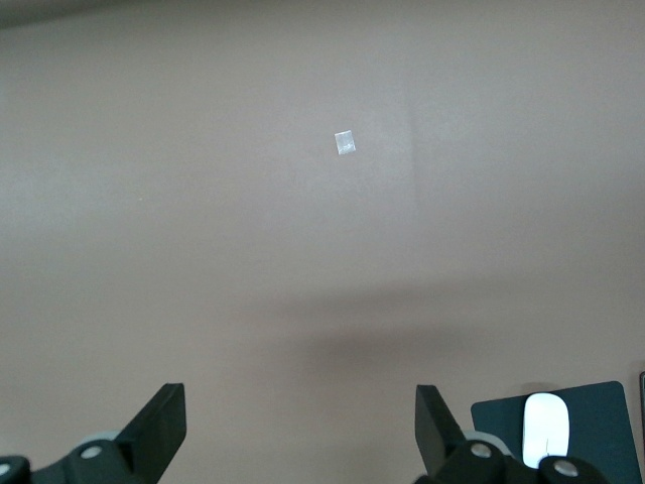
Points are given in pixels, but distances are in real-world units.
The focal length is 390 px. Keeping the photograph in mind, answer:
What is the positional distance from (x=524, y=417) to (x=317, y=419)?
0.30 metres

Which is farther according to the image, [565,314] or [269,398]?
[269,398]

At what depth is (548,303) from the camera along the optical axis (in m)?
0.54

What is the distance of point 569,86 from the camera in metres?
0.51

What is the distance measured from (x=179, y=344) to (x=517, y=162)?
0.57m

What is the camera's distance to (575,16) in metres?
0.50

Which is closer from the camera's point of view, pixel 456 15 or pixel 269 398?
pixel 456 15

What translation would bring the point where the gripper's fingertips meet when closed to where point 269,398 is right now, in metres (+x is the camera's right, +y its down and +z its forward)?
(-0.077, 0.175, 0.443)

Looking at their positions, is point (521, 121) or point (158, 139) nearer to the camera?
point (521, 121)

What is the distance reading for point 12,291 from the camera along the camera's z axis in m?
0.65

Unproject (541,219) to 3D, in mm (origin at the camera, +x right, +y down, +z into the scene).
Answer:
(294, -37, 529)

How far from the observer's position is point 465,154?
533 millimetres

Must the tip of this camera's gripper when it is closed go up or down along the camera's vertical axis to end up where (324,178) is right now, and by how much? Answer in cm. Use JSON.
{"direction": "up", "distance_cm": 15.9}

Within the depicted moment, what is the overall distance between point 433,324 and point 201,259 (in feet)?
1.19

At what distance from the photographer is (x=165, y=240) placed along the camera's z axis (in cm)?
60.4

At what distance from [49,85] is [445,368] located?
0.74 meters

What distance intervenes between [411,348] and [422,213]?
197mm

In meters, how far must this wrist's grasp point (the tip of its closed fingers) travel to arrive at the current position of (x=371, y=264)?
0.41

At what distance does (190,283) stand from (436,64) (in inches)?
18.84

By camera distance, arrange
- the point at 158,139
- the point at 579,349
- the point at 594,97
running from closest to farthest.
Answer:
the point at 594,97 < the point at 579,349 < the point at 158,139

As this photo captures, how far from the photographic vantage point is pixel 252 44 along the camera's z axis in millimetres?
557

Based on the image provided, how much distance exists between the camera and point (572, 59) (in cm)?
50.4

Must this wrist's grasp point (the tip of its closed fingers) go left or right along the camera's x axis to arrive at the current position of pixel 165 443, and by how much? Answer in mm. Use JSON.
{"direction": "left", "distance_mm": 45}

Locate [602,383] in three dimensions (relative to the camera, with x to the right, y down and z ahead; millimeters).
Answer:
(384, 190, 537)

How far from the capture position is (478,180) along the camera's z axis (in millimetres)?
535

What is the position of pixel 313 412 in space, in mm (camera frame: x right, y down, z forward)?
(-18, 257, 600)

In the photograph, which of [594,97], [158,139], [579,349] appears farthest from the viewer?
[158,139]
